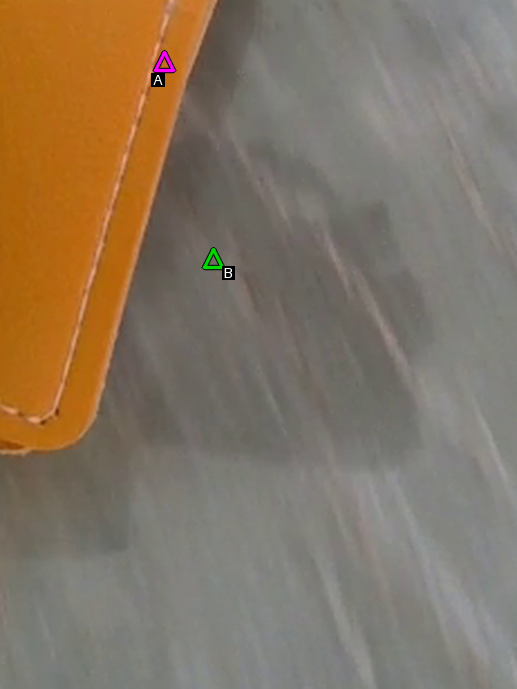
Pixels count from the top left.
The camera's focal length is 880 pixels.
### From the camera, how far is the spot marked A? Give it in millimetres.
83 mm

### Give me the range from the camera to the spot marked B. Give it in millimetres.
100 mm

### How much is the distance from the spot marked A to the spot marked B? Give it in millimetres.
25 mm

